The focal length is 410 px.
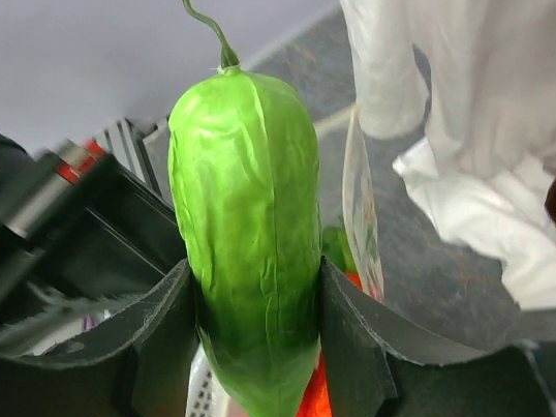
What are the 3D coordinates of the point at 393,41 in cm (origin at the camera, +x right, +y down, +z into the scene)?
(8.6, -12.4, 30.5)

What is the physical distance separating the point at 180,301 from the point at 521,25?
0.398 m

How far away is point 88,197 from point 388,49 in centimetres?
24.4

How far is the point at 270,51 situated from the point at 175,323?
26.86 inches

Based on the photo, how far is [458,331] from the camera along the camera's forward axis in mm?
428

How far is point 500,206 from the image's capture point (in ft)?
1.460

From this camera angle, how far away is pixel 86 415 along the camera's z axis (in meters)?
0.053

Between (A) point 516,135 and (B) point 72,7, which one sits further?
(B) point 72,7

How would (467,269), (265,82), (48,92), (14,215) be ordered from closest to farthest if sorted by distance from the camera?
(265,82) < (14,215) < (467,269) < (48,92)

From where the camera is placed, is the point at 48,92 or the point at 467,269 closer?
the point at 467,269

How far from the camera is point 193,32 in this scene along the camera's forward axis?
69.9 centimetres

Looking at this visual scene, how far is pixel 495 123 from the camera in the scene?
462mm

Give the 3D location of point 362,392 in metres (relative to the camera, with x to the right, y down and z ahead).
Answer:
(0.017, 0.037, 0.081)

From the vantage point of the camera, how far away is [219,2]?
2.220 ft

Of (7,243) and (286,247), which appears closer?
(286,247)

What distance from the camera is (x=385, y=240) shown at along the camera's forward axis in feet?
1.626

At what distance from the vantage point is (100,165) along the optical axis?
16.9 cm

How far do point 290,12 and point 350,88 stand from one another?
0.789 feet

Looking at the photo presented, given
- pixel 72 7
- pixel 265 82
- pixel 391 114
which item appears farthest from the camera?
pixel 72 7

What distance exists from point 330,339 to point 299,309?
1.4 centimetres

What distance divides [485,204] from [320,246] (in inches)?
15.07

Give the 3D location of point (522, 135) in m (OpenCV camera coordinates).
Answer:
(0.279, -0.084, 0.468)

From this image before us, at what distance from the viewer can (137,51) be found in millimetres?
680
